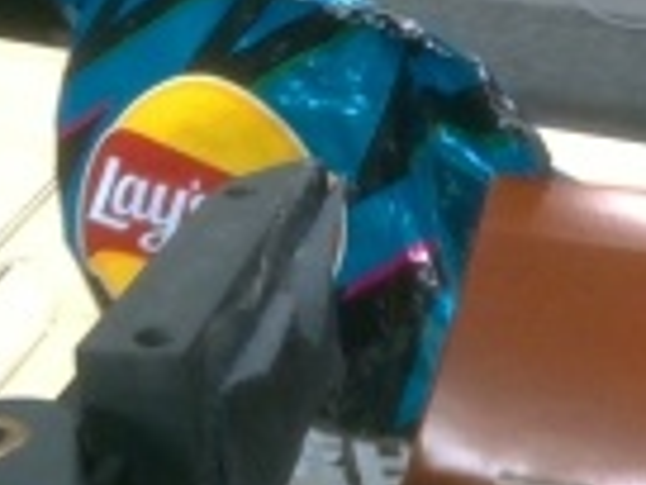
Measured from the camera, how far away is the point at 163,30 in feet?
0.705

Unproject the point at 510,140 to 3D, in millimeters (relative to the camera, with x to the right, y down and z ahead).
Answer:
(27, -15, 145)

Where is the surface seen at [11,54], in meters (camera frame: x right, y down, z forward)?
(-0.163, -0.102, 0.591)

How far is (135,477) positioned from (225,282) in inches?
0.59

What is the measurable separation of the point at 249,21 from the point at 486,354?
0.328 feet

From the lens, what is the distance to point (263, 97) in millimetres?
195

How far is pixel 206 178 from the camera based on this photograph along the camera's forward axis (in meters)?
0.205

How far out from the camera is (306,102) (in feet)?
0.621

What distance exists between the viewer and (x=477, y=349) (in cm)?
12.0

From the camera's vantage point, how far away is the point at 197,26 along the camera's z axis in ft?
0.681

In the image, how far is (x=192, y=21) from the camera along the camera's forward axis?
8.22 inches

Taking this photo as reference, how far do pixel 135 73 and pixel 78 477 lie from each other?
0.159m

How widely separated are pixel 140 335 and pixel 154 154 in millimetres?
138

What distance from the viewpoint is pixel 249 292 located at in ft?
0.271

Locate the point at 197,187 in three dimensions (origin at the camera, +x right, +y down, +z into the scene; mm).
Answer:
(-23, -11, 206)

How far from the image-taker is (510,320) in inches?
4.81
